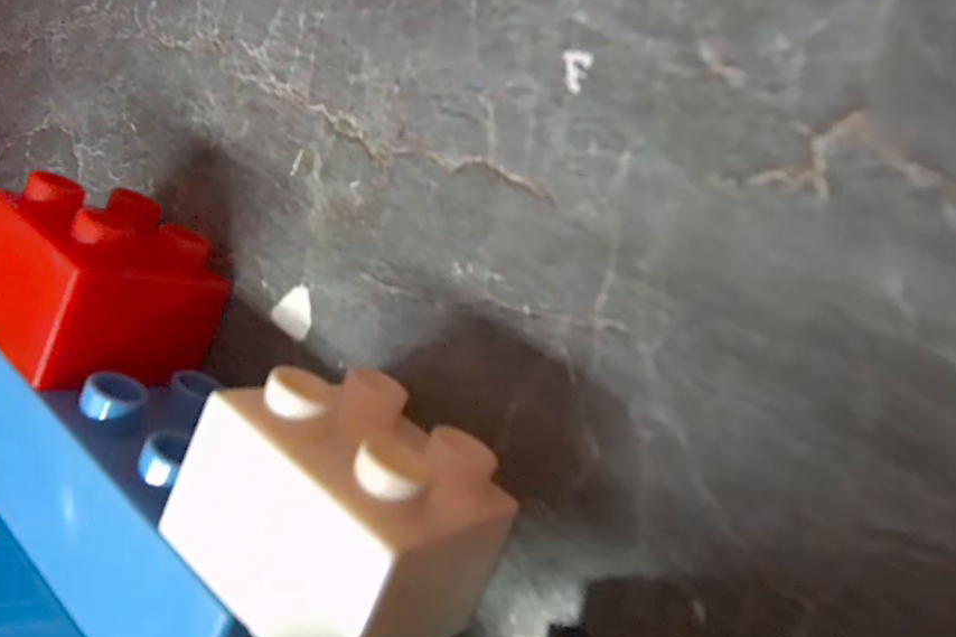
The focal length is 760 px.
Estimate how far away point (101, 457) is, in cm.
10.6
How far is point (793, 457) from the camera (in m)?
0.087
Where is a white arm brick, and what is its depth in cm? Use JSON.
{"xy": [330, 526], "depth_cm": 8.1}
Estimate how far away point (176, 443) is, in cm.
10.8
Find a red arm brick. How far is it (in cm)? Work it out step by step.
Pixel: (87, 292)
Edge pixels: (58, 390), (125, 189)
Size in the image = √((125 - 58)² + (390 - 189)²) = 212 px
Physical size ≈ 3.4 cm
Depth = focal length × physical size / size in the image = 760 × 3.4 / 212 = 12.2 cm
